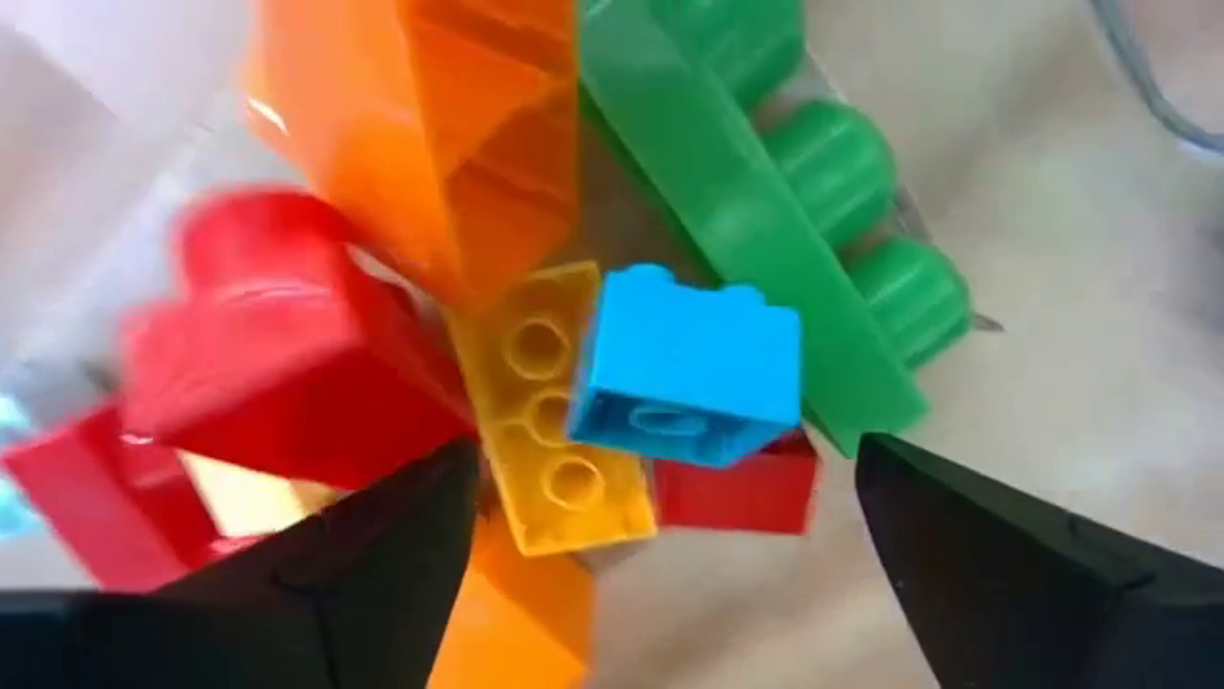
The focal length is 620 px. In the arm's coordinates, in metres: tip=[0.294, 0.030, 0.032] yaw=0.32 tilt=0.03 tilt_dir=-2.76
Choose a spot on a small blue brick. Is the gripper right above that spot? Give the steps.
Small blue brick: at (685, 383)
Going straight down, the gripper lands at: (674, 458)
Gap right in the picture: about -0.001 m
Gap up in the picture: about 0.020 m
Picture right, in the arm's axes = (cos(yaw), sin(yaw)) = (cos(0.32), sin(0.32)) = (0.949, 0.315)
Picture up, in the arm's axes = (-sin(yaw), cos(yaw)) = (-0.315, 0.949)
Move = gap right * picture right + gap up * picture up = -0.001 * (0.949, 0.315) + 0.020 * (-0.315, 0.949) = (-0.007, 0.019) m
New position = tip + move = (0.294, 0.030) + (-0.007, 0.019) = (0.287, 0.049) m
Length of the move = sqrt((-0.007)^2 + 0.019^2) = 0.02025 m
Lined up (within 0.02 m)? 0.02025 >= 0.02, so no
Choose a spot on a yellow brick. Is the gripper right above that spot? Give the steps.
Yellow brick: at (570, 487)
Going straight down, the gripper lands at: (674, 458)
Gap right in the picture: about -0.020 m
Gap up in the picture: about -0.011 m
Picture right, in the arm's axes = (cos(yaw), sin(yaw)) = (cos(0.32), sin(0.32)) = (0.949, 0.315)
Picture up, in the arm's axes = (-sin(yaw), cos(yaw)) = (-0.315, 0.949)
Move = gap right * picture right + gap up * picture up = -0.020 * (0.949, 0.315) + (-0.011) * (-0.315, 0.949) = (-0.016, -0.017) m
New position = tip + move = (0.294, 0.030) + (-0.016, -0.017) = (0.278, 0.013) m
Length of the move = sqrt((-0.016)^2 + (-0.017)^2) = 0.023 m
Lined up (within 0.02 m)? 0.023 >= 0.02, so no
